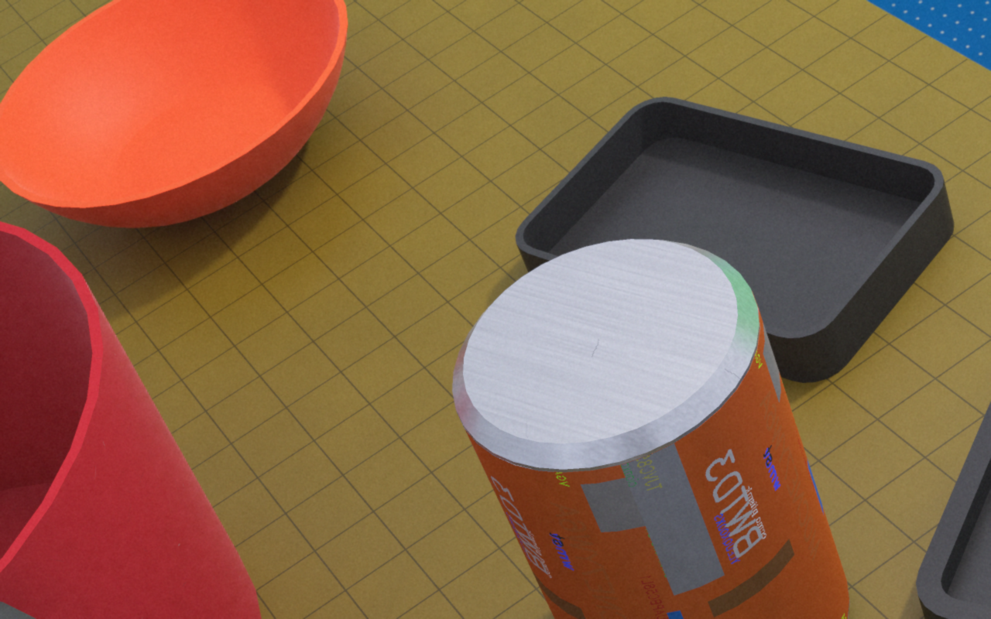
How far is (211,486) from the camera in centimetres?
66.4

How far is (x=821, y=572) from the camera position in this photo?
523 mm

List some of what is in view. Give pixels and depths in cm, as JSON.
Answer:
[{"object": "can", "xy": [646, 441], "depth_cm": 46.5}, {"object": "tray", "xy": [762, 216], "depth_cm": 66.9}]

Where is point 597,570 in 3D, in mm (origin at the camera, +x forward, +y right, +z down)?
(493, 24, 61)

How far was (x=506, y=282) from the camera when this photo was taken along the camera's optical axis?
69.0 cm

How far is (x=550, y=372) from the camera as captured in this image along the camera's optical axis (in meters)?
0.487

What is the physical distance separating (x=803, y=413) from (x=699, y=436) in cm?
14.5

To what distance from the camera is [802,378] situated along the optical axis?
61.4 cm

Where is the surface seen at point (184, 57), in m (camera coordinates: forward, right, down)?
(0.827, -0.121, -0.098)

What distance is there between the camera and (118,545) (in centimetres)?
52.7

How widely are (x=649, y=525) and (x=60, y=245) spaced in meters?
0.371

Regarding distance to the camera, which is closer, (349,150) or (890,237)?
(890,237)

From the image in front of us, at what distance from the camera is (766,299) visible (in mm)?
641

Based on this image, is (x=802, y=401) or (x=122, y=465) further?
(x=802, y=401)

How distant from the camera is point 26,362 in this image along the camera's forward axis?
64.2cm

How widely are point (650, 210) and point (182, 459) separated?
0.185m

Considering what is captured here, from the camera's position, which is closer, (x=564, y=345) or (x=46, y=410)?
(x=564, y=345)

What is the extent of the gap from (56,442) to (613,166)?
0.661 feet
